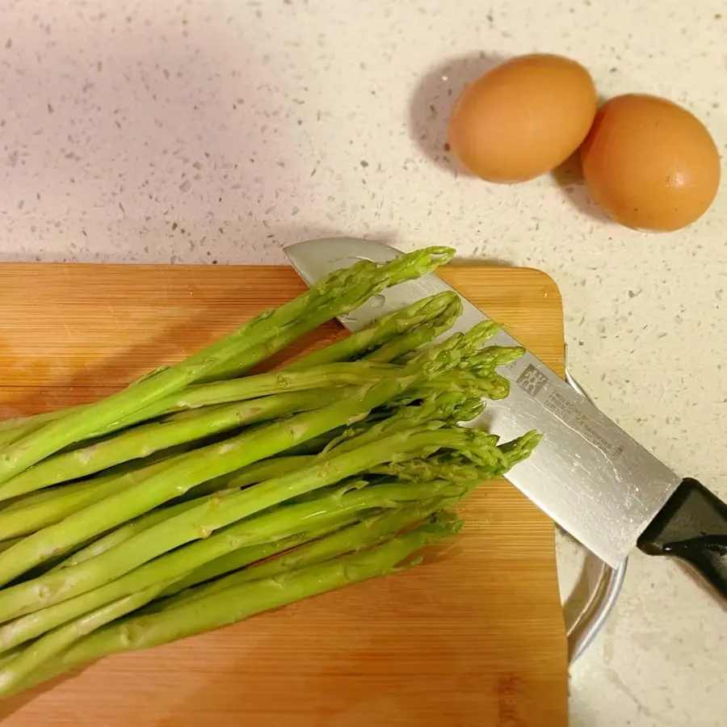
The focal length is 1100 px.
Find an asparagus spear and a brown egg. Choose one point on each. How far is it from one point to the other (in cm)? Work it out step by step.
Asparagus spear: pixel (237, 603), depth ≈ 38.1 cm
Brown egg: pixel (523, 118), depth ≈ 40.6 cm
Difference across the image ≈ 20.1 cm
Depth difference = 40.6 - 38.1 = 2.5 cm
Total distance = √(difference across the image² + depth difference²) = √(20.1² + 2.5²) = 20.3 cm
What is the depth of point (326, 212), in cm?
45.1
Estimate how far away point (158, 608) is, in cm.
38.4
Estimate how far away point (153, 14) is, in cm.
46.2
